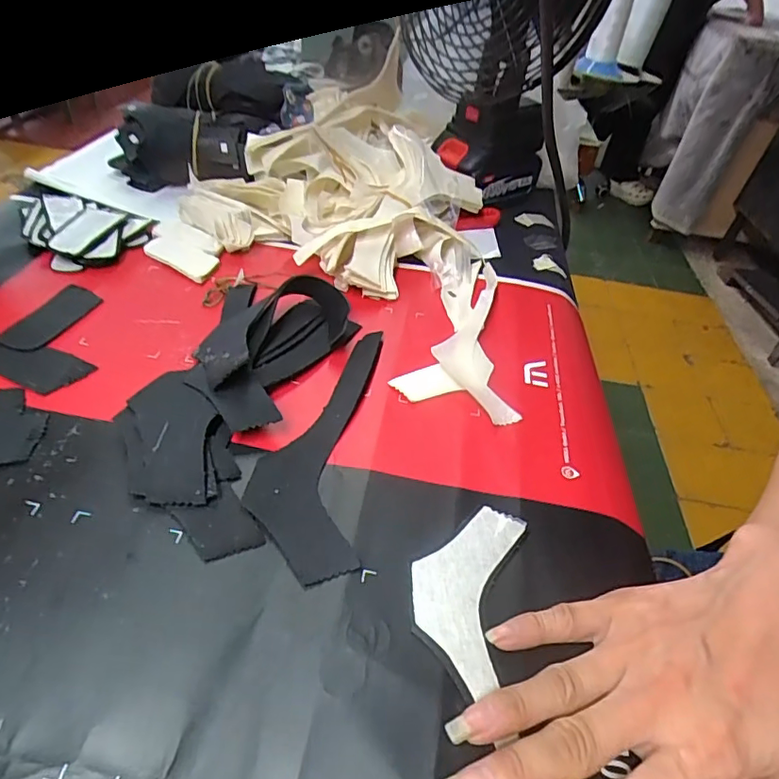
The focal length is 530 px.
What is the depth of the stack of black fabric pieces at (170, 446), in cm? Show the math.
Edge pixels: (178, 371), (178, 506)
Actual span ~ 7.5 cm
Span in the image = 506 - 371 = 135 px
Depth = focal length * actual span / span in the image = 530 * 7.5 / 135 = 29.4 cm
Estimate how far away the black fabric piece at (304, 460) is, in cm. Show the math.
Edge pixels: (365, 335), (339, 576)
Actual span ~ 14.2 cm
Span in the image = sqrt((365 - 339)**2 + (576 - 335)**2) = 242 px
Depth = focal length * actual span / span in the image = 530 * 14.2 / 242 = 31.1 cm
